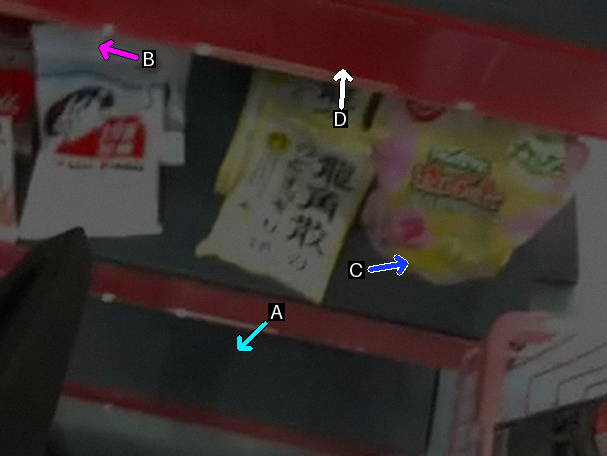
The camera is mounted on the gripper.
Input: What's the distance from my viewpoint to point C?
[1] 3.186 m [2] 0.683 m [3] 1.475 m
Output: 2
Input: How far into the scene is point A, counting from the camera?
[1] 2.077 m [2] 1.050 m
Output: 2
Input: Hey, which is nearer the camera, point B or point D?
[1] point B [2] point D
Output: 2
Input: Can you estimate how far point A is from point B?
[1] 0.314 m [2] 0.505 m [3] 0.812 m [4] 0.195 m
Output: 2
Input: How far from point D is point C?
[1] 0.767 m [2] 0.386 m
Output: 2
